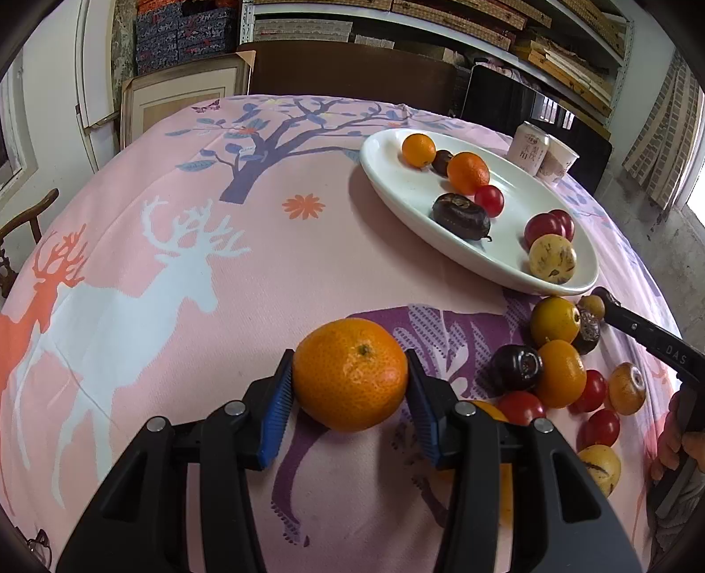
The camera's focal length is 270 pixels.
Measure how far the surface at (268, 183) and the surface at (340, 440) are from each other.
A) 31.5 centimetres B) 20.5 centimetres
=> B) 20.5 centimetres
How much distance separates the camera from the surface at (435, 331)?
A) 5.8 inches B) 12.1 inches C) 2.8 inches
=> A) 5.8 inches
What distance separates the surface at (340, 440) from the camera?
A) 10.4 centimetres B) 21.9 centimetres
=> A) 10.4 centimetres
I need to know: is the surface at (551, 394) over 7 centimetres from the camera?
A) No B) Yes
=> B) Yes
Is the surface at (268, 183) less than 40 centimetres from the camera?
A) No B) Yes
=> B) Yes
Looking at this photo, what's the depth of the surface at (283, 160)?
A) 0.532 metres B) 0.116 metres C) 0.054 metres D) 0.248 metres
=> D) 0.248 metres
